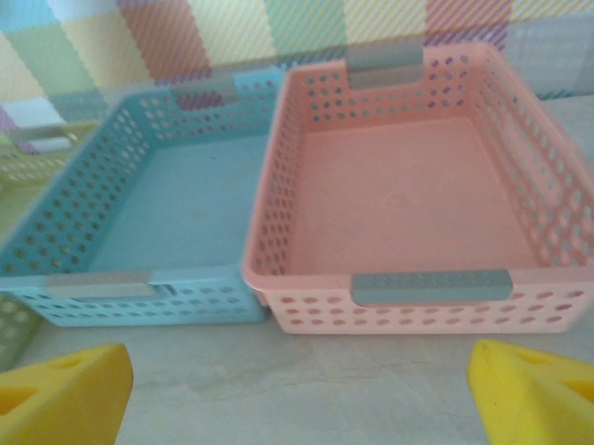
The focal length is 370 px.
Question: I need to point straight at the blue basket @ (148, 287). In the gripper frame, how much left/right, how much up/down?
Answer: 3.7 in left and 2.7 in down

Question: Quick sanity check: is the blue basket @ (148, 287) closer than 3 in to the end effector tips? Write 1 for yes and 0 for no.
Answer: 0

